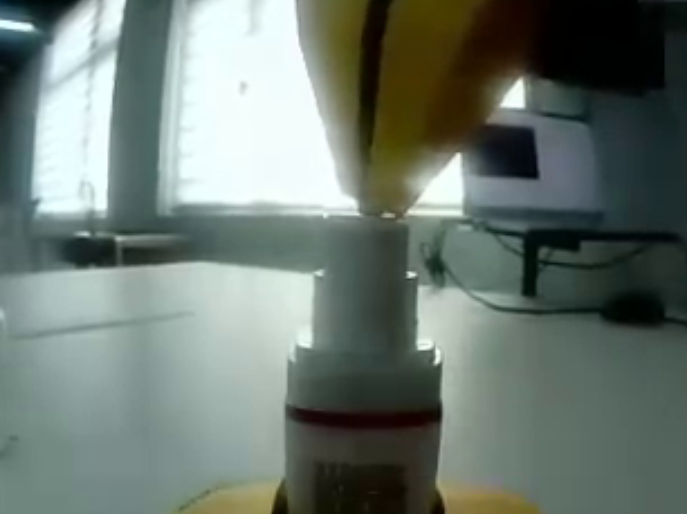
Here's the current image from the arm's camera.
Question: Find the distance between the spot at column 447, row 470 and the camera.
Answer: The spot at column 447, row 470 sits about 19.8 cm away.

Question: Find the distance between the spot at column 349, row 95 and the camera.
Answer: The spot at column 349, row 95 sits about 8.7 cm away.

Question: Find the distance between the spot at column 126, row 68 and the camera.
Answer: The spot at column 126, row 68 sits about 260.8 cm away.

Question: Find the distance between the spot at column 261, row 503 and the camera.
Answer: The spot at column 261, row 503 sits about 8.8 cm away.

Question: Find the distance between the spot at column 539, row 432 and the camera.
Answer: The spot at column 539, row 432 sits about 23.7 cm away.

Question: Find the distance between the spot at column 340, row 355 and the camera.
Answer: The spot at column 340, row 355 sits about 7.9 cm away.

